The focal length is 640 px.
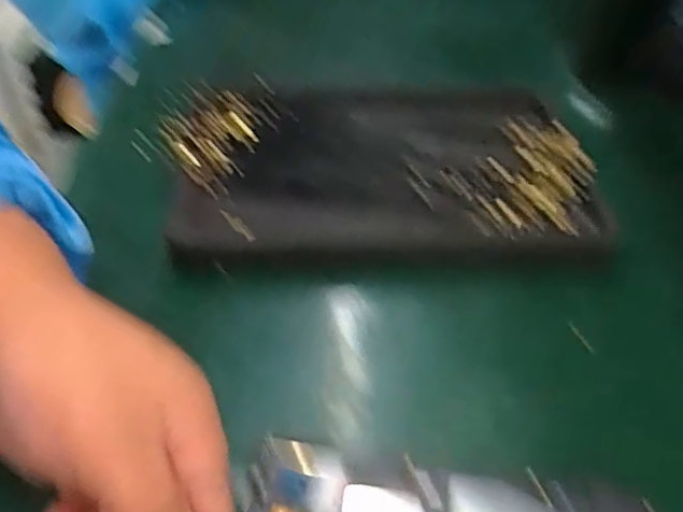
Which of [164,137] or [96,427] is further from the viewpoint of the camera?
[164,137]

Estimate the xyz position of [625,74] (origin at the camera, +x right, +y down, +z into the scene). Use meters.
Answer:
(0.204, -0.130, 0.457)

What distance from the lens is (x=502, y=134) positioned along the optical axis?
394mm

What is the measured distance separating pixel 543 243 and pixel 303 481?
0.18 m

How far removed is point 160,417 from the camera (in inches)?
8.40

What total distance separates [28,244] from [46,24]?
1.728ft

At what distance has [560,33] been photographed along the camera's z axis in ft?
1.88

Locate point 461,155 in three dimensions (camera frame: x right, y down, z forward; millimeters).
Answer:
(72, -60, 378)

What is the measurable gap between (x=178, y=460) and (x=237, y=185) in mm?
191

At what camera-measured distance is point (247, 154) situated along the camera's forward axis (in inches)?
15.09

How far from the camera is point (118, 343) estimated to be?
219 mm

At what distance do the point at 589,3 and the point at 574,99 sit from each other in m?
0.14

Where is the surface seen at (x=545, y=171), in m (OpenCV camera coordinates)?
(0.115, -0.047, 0.357)

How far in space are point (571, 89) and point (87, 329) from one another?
33.9cm

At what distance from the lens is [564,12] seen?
0.53 metres

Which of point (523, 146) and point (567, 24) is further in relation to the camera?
point (567, 24)

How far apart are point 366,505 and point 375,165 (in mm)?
204

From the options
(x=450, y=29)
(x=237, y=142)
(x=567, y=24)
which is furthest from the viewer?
(x=450, y=29)

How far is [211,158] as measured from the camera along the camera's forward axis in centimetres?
37.9

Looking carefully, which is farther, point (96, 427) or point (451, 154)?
point (451, 154)

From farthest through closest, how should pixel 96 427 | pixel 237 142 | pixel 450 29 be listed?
pixel 450 29, pixel 237 142, pixel 96 427

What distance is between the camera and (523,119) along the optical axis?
39.1 centimetres

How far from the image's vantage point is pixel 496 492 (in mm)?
232
